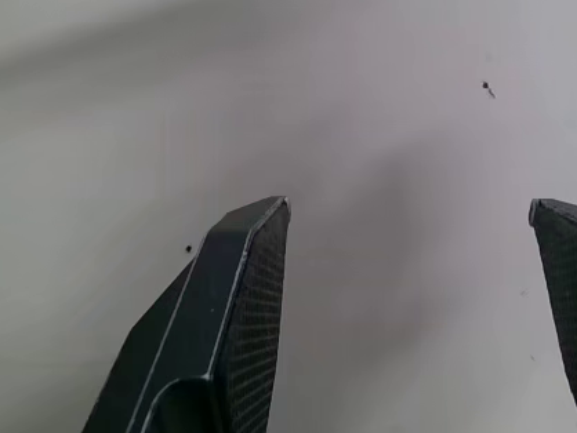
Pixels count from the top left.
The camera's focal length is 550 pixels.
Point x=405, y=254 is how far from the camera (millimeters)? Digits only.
145
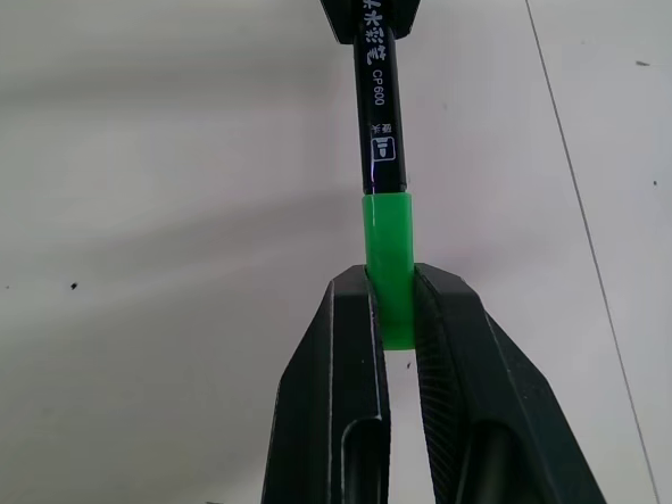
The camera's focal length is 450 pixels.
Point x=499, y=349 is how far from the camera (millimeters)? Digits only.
68
